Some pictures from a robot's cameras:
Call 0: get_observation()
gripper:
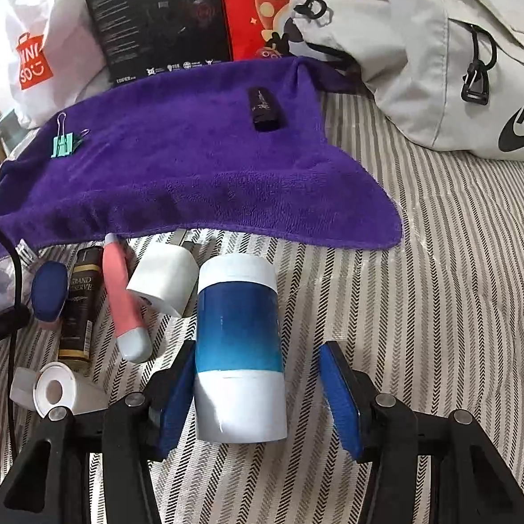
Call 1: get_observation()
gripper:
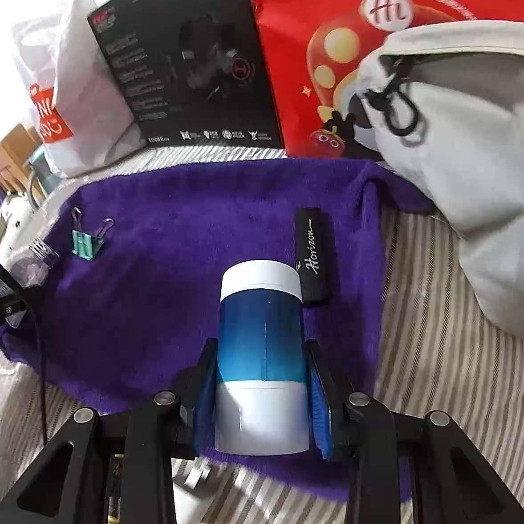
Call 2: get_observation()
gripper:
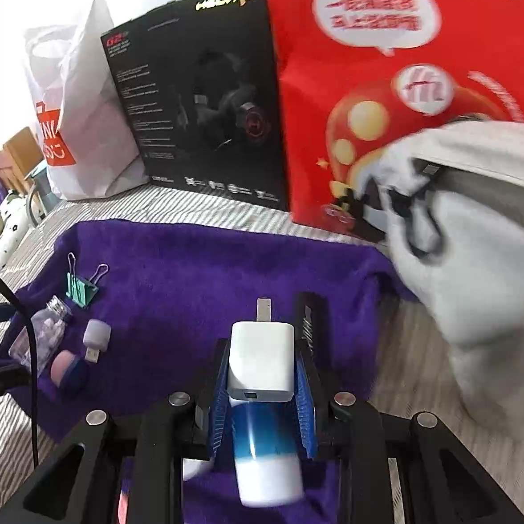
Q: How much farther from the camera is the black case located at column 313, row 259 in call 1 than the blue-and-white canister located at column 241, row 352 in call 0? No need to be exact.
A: 0.08 meters
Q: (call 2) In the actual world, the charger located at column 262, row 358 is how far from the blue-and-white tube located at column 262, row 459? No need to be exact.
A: 0.07 meters
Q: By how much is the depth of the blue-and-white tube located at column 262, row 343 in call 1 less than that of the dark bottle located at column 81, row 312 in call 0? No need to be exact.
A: 0.04 meters
